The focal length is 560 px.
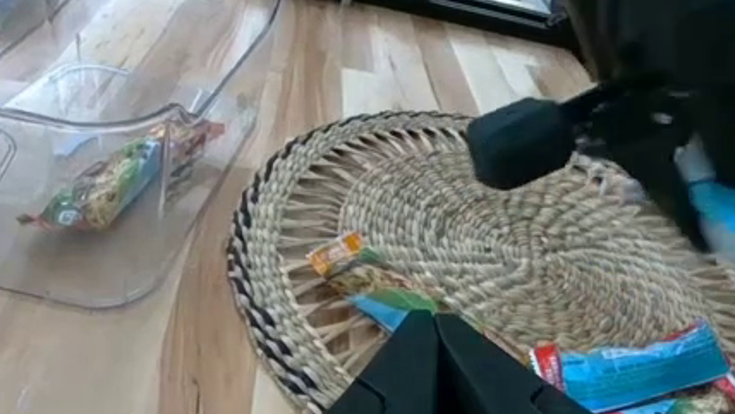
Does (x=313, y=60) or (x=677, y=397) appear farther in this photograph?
(x=313, y=60)

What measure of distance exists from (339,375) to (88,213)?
149 millimetres

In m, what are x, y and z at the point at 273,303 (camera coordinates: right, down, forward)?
(-0.048, 0.049, 0.284)

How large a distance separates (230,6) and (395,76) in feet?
0.645

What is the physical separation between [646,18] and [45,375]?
10.99 inches

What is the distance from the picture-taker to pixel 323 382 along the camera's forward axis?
9.94 inches

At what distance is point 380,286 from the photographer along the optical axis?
1.006ft

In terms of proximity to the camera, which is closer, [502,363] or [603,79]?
[502,363]

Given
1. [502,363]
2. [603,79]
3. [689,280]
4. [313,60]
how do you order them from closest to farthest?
[502,363], [603,79], [689,280], [313,60]

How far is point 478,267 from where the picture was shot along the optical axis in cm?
34.2

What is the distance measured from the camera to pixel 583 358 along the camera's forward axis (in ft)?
0.888

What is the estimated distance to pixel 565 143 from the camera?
0.788 ft

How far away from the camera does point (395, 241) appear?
0.344 metres

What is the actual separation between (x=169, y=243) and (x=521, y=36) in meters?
0.584

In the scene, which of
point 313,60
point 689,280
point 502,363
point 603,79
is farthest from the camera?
point 313,60

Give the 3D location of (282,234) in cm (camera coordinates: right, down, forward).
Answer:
(-4.9, 1.6, 32.7)

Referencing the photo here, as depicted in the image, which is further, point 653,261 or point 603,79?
point 653,261

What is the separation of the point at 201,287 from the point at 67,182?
0.090 metres

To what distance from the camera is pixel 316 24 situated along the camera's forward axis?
0.611 metres

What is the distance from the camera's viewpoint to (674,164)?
0.822ft

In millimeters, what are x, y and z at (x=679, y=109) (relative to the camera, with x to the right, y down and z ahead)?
(138, -43, 243)

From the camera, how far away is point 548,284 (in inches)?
13.56

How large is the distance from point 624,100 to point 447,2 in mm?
526
